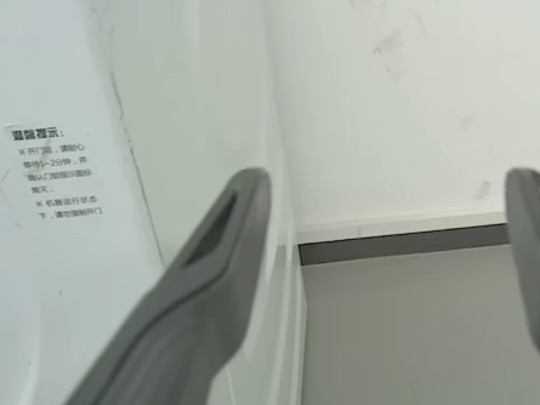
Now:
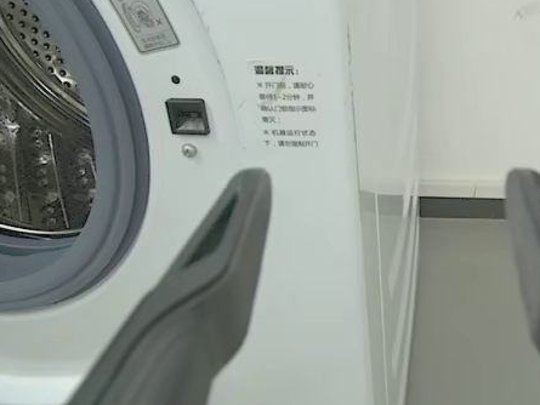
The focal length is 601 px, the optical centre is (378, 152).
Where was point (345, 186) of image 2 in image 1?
[142, 251]
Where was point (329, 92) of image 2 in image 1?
[103, 152]
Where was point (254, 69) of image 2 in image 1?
[12, 135]
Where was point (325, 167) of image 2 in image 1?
[115, 235]
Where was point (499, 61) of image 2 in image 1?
[363, 98]
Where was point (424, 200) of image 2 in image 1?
[304, 248]
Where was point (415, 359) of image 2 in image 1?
out of view
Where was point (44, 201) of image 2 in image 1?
out of view
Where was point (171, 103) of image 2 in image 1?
out of view
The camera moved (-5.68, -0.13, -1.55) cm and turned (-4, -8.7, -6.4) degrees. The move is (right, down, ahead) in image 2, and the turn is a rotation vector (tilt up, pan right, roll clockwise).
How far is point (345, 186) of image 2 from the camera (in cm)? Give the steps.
In image 1: (142, 251)
Lens distortion: small
Corrected for the turn = (142, 251) rotated by (4, 8.7, 6.4) degrees = (237, 184)
Disparity in x = 237 - 345 = -108 px
Pixels from centre = 237 - 378 = -141 px
Depth = (focal length · move right - pixels from centre · move ahead) / disparity = (601 · (-5.68) - (-141) · (-1.55)) / (-108) = (-3413.68 - 218.55) / (-108) = -3632.23 / (-108) = 33.6 cm
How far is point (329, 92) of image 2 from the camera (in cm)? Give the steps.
In image 1: (103, 152)
Lens distortion: small
Corrected for the turn = (103, 152) rotated by (4, 8.7, 6.4) degrees = (210, 87)
Disparity in x = 210 - 329 = -119 px
Pixels from centre = 210 - 378 = -168 px
Depth = (focal length · move right - pixels from centre · move ahead) / disparity = (601 · (-5.68) - (-168) · (-1.55)) / (-119) = (-3413.68 - 260.4) / (-119) = -3674.08 / (-119) = 30.9 cm
